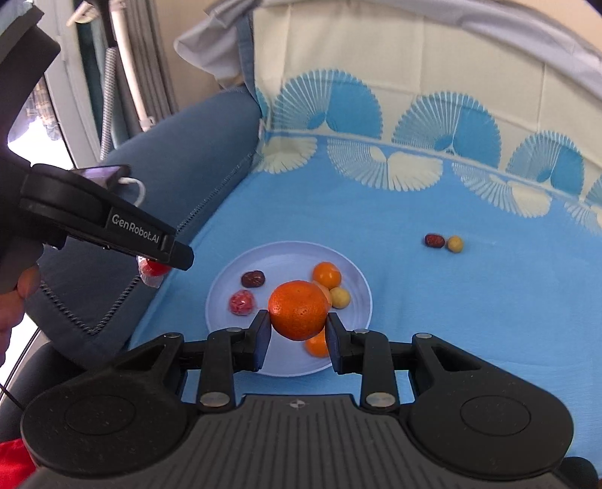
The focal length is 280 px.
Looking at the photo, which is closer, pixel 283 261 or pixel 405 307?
pixel 405 307

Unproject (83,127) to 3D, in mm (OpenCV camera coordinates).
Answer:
(-836, -489, 772)

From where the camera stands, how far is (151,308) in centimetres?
33.4

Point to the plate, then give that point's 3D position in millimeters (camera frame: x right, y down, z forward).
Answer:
(286, 252), at (-18, -1, 401)

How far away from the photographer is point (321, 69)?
548mm

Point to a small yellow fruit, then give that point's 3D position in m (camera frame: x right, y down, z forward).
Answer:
[341, 297], at (0.050, 0.053, 0.332)

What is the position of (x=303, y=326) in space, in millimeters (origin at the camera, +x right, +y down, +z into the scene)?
(2, 33, 125)

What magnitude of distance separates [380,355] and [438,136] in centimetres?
63.9

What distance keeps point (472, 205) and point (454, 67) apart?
1.054ft

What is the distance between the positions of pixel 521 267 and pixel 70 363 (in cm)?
65.8

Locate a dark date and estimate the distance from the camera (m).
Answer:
[253, 278], 0.363 m

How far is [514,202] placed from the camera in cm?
47.3

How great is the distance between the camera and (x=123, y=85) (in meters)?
0.619

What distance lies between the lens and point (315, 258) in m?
0.392

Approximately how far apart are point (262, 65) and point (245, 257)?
1.669ft

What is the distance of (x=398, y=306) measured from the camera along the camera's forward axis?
0.341 metres

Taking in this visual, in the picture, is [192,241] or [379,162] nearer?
[192,241]

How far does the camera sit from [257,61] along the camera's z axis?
0.582 m

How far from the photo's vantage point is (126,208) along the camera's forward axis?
105 millimetres

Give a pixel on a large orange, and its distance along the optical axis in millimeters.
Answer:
(299, 310), 126 millimeters
